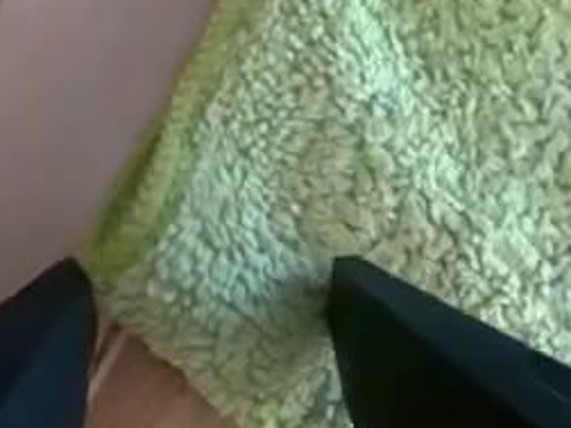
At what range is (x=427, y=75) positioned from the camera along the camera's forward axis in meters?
0.126

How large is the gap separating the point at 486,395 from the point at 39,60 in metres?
0.073

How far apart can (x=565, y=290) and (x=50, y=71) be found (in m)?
0.089

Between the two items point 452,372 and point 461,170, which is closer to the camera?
point 452,372

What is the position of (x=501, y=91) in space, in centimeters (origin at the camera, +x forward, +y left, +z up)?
(13.0, -3.5, 2.1)

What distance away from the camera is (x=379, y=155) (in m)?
0.118

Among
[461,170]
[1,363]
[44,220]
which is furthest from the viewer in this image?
[461,170]

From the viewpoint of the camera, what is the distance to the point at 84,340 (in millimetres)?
91

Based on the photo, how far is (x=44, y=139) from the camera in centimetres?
10.2

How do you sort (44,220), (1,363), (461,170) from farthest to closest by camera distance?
1. (461,170)
2. (44,220)
3. (1,363)

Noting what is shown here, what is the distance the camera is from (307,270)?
0.114 m

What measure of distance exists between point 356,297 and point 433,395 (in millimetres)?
20

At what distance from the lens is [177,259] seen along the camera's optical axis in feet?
0.343

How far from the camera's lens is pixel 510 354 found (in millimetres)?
81

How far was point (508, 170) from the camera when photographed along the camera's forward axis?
5.08 inches

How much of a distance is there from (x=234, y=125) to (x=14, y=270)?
3.9 cm

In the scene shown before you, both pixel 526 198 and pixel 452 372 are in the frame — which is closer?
pixel 452 372

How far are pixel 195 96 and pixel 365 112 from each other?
0.027m

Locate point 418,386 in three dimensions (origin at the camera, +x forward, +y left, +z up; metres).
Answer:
(0.084, -0.014, -0.018)

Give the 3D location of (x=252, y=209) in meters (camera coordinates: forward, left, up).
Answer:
(0.111, 0.005, 0.001)

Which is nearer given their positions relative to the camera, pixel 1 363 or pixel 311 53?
pixel 1 363

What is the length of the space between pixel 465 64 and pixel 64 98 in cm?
6.7

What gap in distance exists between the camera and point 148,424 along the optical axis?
0.337ft
